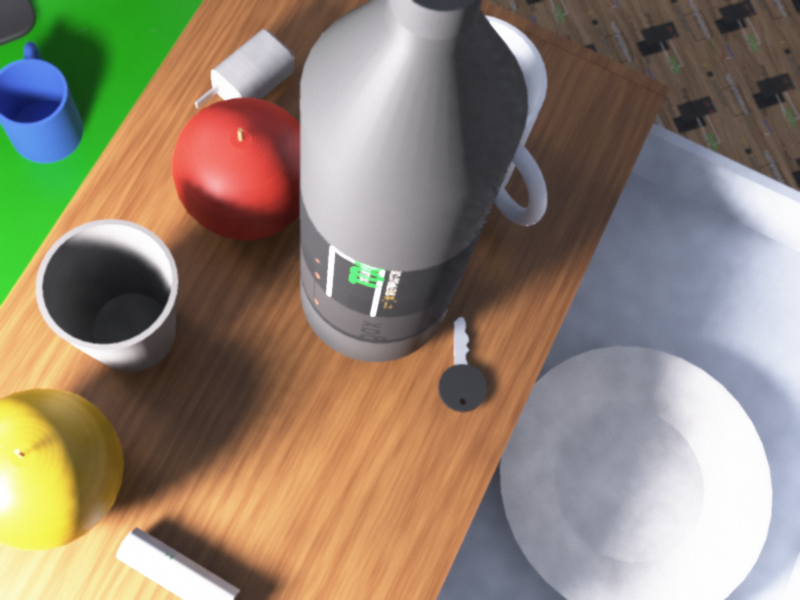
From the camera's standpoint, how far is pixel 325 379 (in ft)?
1.980

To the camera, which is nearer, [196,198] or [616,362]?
[196,198]

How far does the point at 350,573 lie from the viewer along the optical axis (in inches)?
22.47

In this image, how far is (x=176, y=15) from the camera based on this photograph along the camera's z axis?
44.91 inches

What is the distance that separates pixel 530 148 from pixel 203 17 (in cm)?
22.4

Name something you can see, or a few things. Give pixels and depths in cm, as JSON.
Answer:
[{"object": "cup", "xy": [111, 293], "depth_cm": 59.7}, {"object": "plate", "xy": [636, 480], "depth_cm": 67.7}]

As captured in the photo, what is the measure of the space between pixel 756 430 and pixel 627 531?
0.378 feet

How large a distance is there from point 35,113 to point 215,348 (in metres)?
0.595

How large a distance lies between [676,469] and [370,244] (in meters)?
0.337

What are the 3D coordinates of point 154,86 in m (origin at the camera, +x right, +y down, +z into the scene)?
(-0.152, -0.132, 0.652)

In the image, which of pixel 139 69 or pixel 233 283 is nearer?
pixel 233 283

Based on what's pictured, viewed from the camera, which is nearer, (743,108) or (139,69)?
(139,69)

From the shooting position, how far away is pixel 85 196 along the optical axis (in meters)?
0.625

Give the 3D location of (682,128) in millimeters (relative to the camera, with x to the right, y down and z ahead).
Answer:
(597, -363, 2223)

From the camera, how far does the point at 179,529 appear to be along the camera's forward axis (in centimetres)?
57.0

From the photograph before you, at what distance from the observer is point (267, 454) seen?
0.587 m

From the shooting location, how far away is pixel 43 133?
40.06 inches

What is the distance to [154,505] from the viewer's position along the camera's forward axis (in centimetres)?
57.3
